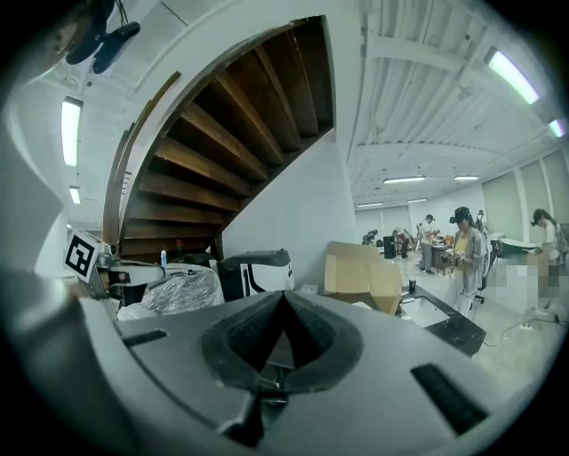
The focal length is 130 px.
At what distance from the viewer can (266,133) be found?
1.02 m

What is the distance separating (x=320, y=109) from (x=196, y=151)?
4.225 feet

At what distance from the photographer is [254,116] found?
823mm

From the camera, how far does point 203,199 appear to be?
1.14 meters

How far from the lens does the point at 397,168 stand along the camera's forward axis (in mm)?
2449

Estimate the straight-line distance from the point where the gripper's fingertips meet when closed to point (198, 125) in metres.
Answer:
0.96

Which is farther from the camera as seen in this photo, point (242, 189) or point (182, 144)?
point (242, 189)

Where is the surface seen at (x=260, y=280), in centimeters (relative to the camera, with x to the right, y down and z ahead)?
(-19.5, 46.3, 106.6)

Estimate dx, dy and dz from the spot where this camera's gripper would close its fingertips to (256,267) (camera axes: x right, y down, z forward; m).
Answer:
(-0.226, 0.298, 0.976)

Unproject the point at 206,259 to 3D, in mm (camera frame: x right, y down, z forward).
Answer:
(-930, 405, 1449)

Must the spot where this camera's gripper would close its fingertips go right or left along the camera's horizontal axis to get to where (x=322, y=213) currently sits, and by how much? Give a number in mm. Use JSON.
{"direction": "right", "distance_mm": 439}

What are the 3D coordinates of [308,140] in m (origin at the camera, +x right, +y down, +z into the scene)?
(0.281, -1.007, 1.406)

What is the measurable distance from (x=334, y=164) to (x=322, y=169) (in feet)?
0.55

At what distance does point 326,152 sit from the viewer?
144.8cm

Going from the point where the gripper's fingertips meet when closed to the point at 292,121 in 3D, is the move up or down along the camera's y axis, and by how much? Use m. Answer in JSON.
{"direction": "up", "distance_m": 1.025}

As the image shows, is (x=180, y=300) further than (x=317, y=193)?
No

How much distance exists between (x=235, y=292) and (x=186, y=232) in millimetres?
902

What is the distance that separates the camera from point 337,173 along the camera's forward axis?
143.9 cm

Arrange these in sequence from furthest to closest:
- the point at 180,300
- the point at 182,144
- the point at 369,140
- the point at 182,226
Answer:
the point at 369,140 > the point at 182,226 > the point at 182,144 > the point at 180,300

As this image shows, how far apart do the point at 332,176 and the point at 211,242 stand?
1893 millimetres

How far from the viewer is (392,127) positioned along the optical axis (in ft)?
4.31

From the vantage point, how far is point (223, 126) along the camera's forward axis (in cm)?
81.9

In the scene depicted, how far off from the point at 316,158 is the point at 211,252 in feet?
6.46

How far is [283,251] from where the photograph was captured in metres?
1.28

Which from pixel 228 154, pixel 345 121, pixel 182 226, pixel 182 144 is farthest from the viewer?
pixel 182 226

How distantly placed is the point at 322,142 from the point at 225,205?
136.8cm

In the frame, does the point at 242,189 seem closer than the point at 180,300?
No
